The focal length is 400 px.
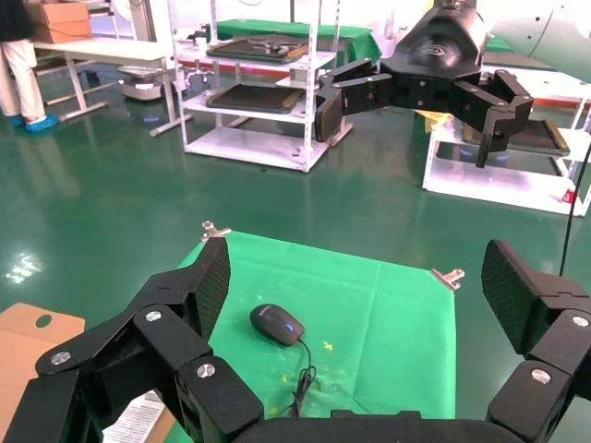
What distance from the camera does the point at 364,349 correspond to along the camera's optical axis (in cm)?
68.7

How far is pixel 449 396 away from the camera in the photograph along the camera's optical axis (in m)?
0.607

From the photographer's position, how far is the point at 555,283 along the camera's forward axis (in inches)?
4.65

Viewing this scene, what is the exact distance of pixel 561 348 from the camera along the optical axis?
8.8 cm

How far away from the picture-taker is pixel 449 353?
68.0cm

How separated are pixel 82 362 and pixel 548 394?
0.101m

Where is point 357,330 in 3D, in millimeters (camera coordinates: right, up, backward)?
(116, -201, -725)

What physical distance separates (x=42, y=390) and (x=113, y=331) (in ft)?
0.068

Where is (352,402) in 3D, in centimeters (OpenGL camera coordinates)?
(8.8, -27.8, -60.3)

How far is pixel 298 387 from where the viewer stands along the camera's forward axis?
25.01 inches

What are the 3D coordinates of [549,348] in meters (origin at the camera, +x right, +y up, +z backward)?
(0.060, -0.030, -0.088)

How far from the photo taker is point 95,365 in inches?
3.86

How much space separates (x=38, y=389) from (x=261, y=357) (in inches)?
24.54

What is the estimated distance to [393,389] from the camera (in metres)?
0.620

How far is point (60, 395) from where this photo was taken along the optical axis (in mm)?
86

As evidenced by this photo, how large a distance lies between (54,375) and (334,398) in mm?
582
